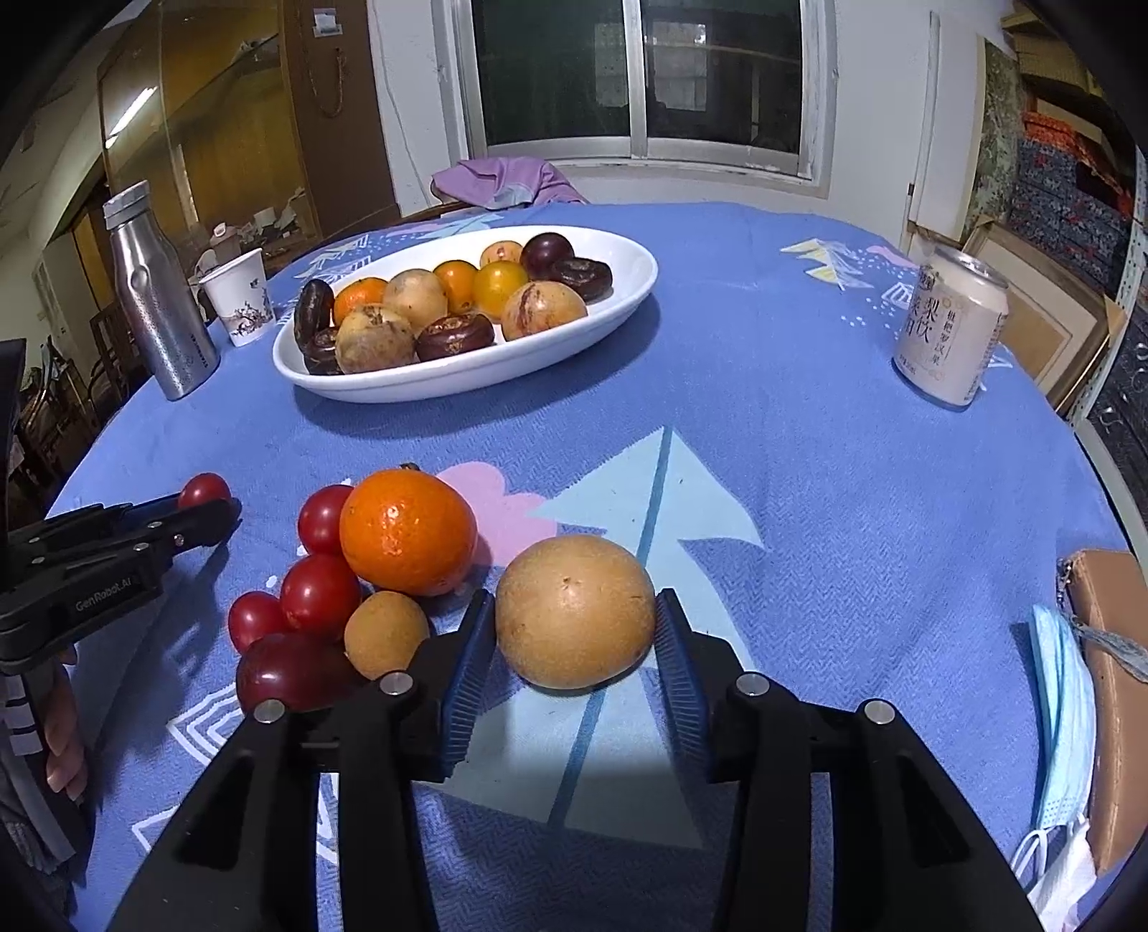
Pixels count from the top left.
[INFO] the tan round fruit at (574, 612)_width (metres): 0.041
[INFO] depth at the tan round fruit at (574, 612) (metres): 0.103
